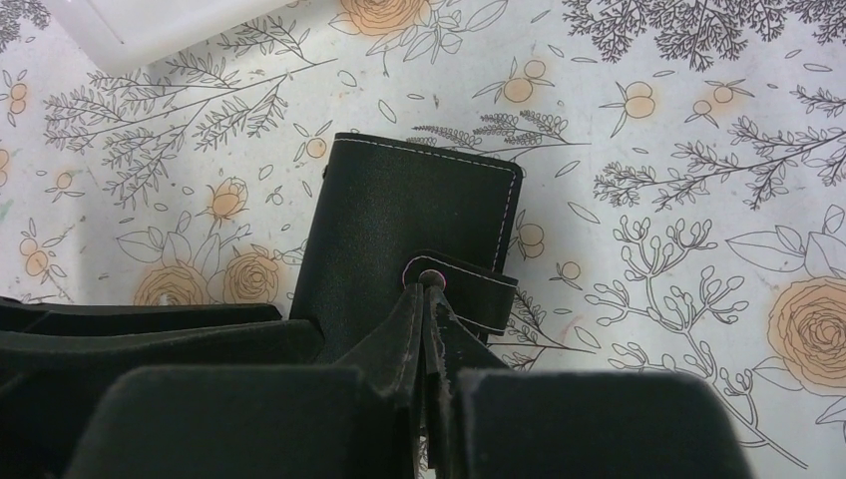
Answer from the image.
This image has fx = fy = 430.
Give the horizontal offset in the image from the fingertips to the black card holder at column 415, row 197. 0.004 m to the left
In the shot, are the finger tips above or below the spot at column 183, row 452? above
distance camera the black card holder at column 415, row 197 0.162 m
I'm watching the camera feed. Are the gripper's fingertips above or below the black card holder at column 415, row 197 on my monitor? below
